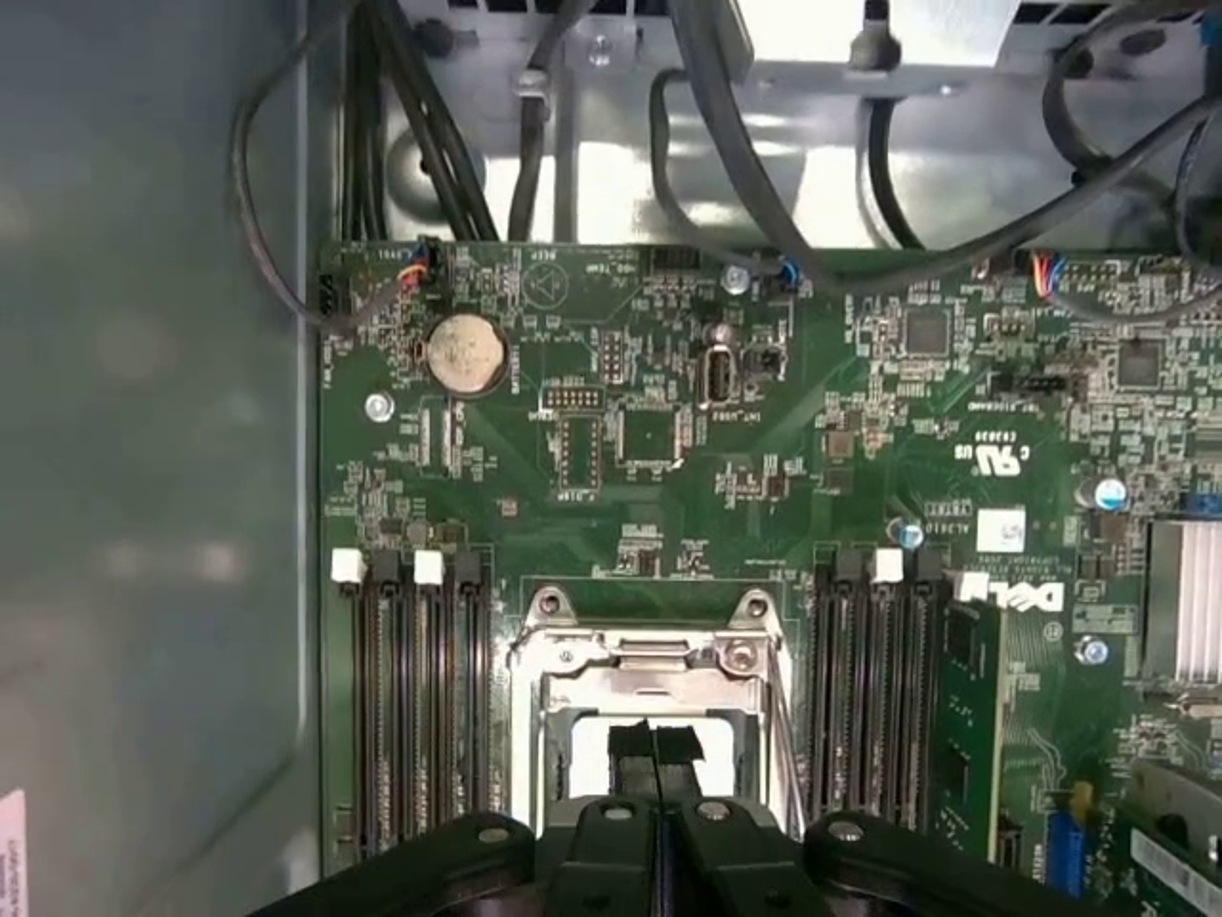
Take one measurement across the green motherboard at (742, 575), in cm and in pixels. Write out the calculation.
True size ≈ 22.6 cm
Edge pixels: (323, 568), (1186, 584)
Apparent size = √((1186 − 323)² + (584 − 568)²) = 863 px
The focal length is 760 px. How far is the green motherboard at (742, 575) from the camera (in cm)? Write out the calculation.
Distance = focal length × true size / apparent size = 760 × 22.6 / 863 = 19.9 cm
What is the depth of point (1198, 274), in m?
0.203
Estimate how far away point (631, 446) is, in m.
0.206
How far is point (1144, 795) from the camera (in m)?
0.183
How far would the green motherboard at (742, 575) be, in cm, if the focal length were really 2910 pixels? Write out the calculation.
Distance = focal length × true size / apparent size = 2910 × 22.6 / 863 = 76.2 cm
